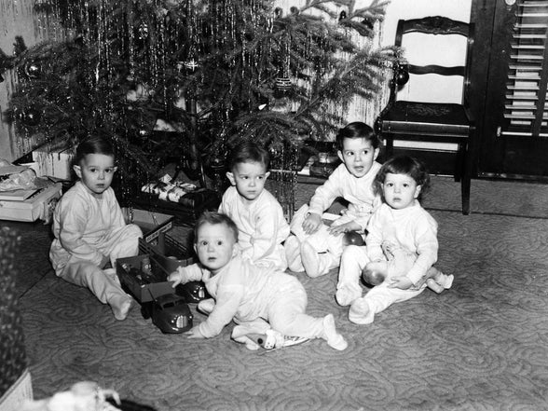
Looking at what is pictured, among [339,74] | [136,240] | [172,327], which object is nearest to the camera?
[172,327]

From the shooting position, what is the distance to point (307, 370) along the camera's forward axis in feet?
7.94

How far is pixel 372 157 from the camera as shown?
130 inches

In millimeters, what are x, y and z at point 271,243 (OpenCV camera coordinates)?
(-11, 174, 3047)

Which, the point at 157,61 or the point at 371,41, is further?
the point at 371,41

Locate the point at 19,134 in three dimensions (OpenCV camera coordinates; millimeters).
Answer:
(-1690, -470, 4447)

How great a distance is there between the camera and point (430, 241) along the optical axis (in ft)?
9.45

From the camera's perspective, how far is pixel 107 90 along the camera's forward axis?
3639 millimetres

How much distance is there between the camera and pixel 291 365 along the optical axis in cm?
245

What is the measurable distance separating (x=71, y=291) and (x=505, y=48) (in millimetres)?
2938

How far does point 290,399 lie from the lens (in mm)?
2254

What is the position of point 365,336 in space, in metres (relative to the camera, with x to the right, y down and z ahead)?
(0.36, 0.52, 2.65)

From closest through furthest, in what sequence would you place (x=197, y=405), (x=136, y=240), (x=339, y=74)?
(x=197, y=405), (x=136, y=240), (x=339, y=74)

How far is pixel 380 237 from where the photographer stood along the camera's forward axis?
3040 mm

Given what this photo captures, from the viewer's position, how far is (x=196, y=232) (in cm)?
262

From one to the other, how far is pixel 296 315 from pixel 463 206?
1.73 metres

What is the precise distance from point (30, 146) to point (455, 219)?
112 inches

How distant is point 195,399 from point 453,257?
1.64m

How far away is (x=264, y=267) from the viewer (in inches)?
114

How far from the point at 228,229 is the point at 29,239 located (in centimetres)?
148

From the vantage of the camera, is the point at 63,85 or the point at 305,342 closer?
the point at 305,342

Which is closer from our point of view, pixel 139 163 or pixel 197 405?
pixel 197 405

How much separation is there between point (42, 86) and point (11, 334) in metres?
2.14
